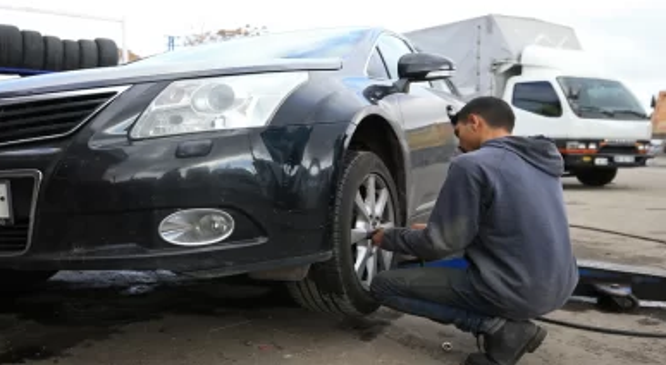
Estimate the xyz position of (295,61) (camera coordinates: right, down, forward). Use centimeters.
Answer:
(-14, -44, 237)

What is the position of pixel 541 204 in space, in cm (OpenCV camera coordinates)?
(70, 7, 224)

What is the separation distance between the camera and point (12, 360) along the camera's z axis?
7.26 ft

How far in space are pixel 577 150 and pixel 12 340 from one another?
31.2ft

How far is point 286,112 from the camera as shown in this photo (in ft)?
7.01

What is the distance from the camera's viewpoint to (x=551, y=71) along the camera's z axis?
35.9ft

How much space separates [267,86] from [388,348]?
1076 millimetres

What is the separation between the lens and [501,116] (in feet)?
7.95

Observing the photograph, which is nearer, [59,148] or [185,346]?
[59,148]

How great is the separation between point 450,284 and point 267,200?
78 centimetres

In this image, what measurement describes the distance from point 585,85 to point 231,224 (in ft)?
33.0

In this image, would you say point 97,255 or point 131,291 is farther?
point 131,291

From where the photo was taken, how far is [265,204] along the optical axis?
2.03 m

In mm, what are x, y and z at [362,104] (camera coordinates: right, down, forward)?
(112, -308, 2557)

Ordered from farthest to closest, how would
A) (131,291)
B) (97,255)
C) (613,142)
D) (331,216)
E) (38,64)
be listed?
(613,142)
(38,64)
(131,291)
(331,216)
(97,255)

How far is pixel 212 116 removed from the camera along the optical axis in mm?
2029

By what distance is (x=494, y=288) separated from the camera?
2238 millimetres

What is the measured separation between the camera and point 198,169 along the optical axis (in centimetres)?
193

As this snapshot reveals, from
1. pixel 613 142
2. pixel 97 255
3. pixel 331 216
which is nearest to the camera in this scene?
pixel 97 255

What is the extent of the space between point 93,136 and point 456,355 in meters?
1.51

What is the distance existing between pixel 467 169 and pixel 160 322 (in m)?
1.42

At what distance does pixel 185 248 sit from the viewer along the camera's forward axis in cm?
192
